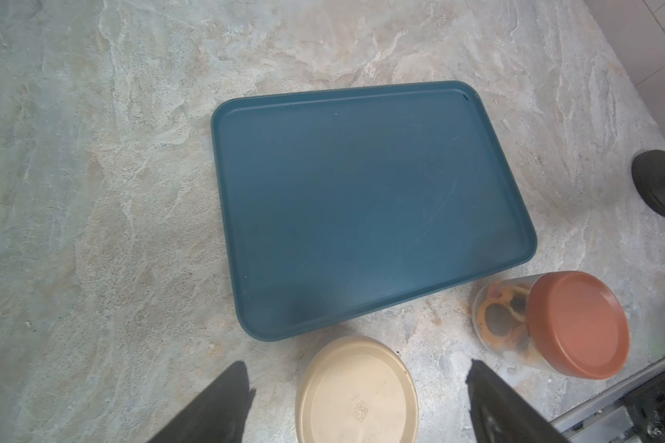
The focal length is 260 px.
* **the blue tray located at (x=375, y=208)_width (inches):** 11
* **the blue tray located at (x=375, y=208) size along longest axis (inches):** 15
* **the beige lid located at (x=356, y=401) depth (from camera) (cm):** 17
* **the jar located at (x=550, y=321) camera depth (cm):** 22
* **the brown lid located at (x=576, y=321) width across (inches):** 4
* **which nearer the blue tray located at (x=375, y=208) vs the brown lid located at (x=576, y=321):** brown lid
